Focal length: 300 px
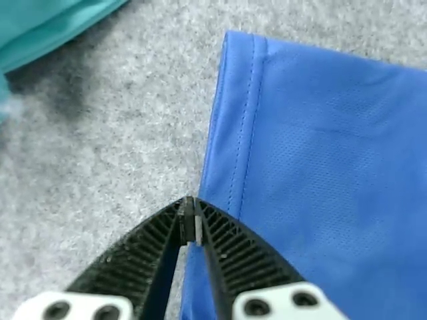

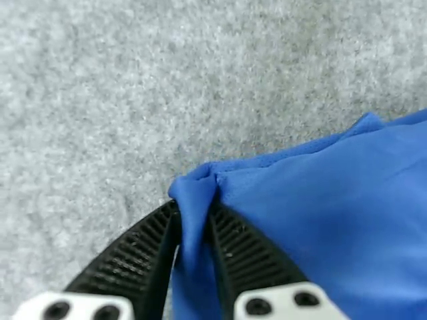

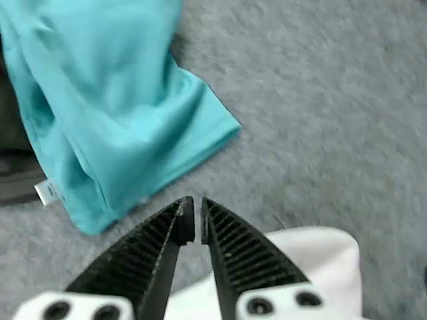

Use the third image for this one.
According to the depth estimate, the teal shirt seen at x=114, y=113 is 21.6 centimeters from the camera.
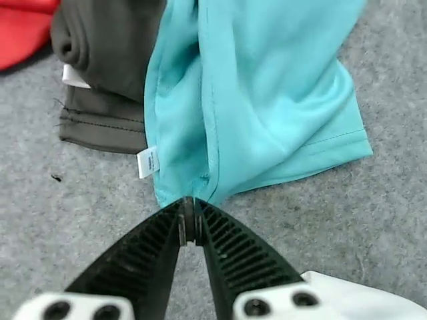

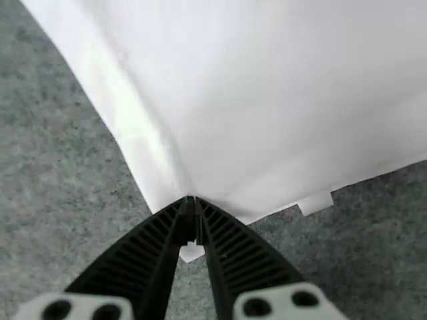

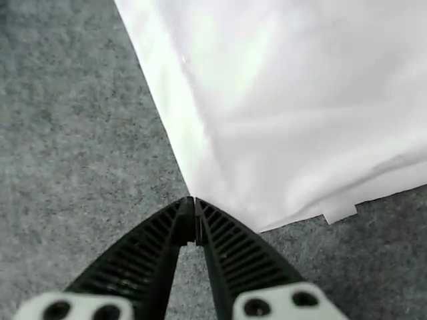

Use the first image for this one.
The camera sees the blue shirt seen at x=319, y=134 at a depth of 13.9 centimeters.
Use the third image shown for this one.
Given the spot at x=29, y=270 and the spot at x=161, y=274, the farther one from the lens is the spot at x=29, y=270.
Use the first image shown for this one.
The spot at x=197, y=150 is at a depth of 14.6 centimeters.
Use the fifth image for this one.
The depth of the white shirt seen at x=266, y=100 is 11.9 centimeters.
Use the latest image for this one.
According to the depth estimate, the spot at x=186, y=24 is 13.4 centimeters from the camera.
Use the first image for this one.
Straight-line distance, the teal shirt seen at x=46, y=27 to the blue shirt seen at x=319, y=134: 12.8 centimeters.
